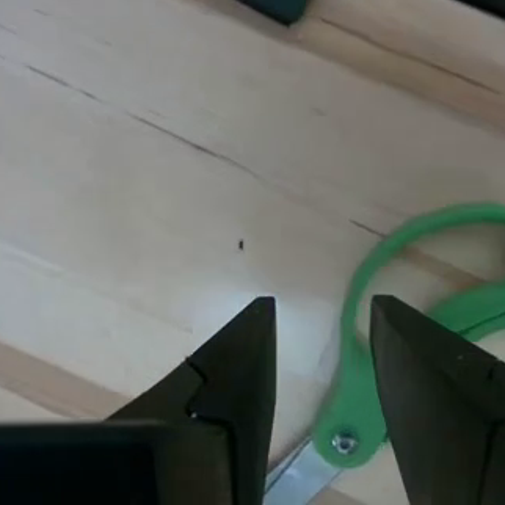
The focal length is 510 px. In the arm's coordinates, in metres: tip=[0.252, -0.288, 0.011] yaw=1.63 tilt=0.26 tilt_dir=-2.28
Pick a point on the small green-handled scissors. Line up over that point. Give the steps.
Small green-handled scissors: at (497, 306)
Spot straight below the gripper: (340, 286)
Gap right in the picture ≈ 0.038 m
Gap up in the picture ≈ -0.002 m
Picture right, in the arm's axes = (cos(yaw), sin(yaw)) = (cos(1.63), sin(1.63)) = (-0.059, 0.998)
Picture up, in the arm's axes = (-sin(yaw), cos(yaw)) = (-0.998, -0.059)
Move = gap right * picture right + gap up * picture up = 0.038 * (-0.059, 0.998) + (-0.002) * (-0.998, -0.059) = (0.000, 0.038) m
Goal = tip + move = (0.252, -0.288) + (0.000, 0.038) = (0.252, -0.250) m
Length of the move = sqrt(0.000^2 + 0.038^2) = 0.038 m
Lined up before moving (within 0.02 m)? 0.038 >= 0.02, so no
